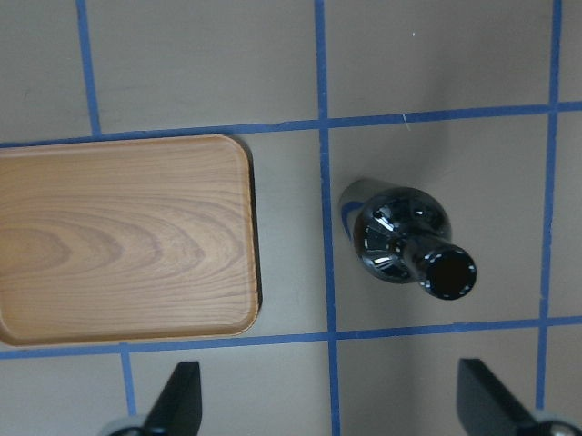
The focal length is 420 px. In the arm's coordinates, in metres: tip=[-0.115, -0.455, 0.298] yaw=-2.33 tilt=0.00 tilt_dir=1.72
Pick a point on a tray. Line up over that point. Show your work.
Tray: at (128, 235)
Where the gripper would land: (307, 238)
Gap right in the image ~ -0.199 m
Gap up in the image ~ 0.007 m
Image right, in the arm's axes = (cos(yaw), sin(yaw)) = (cos(-2.33), sin(-2.33)) = (-0.688, -0.725)
Image up, in the arm's axes = (-sin(yaw), cos(yaw)) = (0.725, -0.688)
Move = gap right * image right + gap up * image up = -0.199 * (-0.688, -0.725) + 0.007 * (0.725, -0.688) = (0.142, 0.139) m
Target = tip + move = (-0.115, -0.455) + (0.142, 0.139) = (0.027, -0.316) m
Distance to move = sqrt(0.142**2 + 0.139**2) = 0.199 m
Lined up already (within 0.02 m)? 0.199 >= 0.02, so no
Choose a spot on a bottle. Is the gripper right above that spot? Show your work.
Bottle: at (396, 226)
Where the gripper would land: (307, 238)
Gap right in the image ~ 0.058 m
Gap up in the image ~ 0.036 m
Image right, in the arm's axes = (cos(yaw), sin(yaw)) = (cos(-2.33), sin(-2.33)) = (-0.688, -0.725)
Image up, in the arm's axes = (-sin(yaw), cos(yaw)) = (0.725, -0.688)
Move = gap right * image right + gap up * image up = 0.058 * (-0.688, -0.725) + 0.036 * (0.725, -0.688) = (-0.014, -0.067) m
Target = tip + move = (-0.115, -0.455) + (-0.014, -0.067) = (-0.129, -0.522) m
Distance to move = sqrt((-0.014)**2 + (-0.067)**2) = 0.068 m
Lined up (within 0.02 m)? 0.068 >= 0.02, so no
